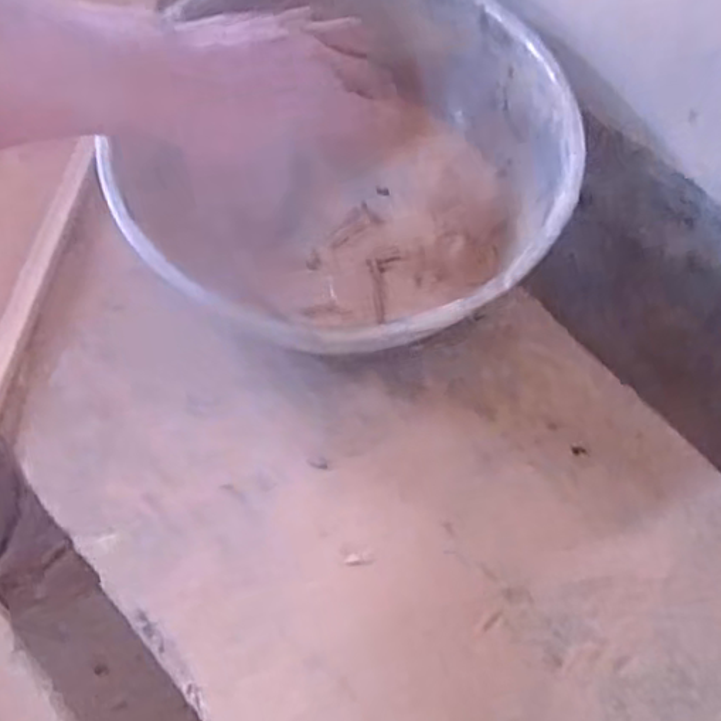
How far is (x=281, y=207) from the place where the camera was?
58.1 cm

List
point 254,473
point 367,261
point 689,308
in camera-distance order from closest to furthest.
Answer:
point 254,473 < point 367,261 < point 689,308

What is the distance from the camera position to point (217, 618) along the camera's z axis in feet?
1.597

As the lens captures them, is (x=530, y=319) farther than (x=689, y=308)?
No

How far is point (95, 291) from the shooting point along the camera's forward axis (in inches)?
22.05

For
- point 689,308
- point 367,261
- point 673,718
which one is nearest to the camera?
point 673,718

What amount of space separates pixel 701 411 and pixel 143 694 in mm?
744

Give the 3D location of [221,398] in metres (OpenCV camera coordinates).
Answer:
(-0.082, 0.023, 0.539)

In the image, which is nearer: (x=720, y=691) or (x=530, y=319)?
(x=720, y=691)

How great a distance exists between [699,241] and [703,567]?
0.209m

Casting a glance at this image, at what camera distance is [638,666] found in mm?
480

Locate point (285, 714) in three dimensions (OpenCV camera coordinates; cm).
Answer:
(-3.8, 17.9, 46.5)

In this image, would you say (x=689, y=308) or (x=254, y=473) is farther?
(x=689, y=308)

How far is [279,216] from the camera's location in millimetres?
578

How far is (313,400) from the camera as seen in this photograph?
536 millimetres

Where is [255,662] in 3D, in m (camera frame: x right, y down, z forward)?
(-0.055, 0.157, 0.477)

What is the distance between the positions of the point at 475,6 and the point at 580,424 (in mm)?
271

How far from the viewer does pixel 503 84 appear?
0.585 metres

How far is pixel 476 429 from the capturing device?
53.9 cm

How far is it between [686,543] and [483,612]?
0.119m

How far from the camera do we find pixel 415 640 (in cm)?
48.3

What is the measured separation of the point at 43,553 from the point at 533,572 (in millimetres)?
877

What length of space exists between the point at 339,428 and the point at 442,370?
0.243 feet
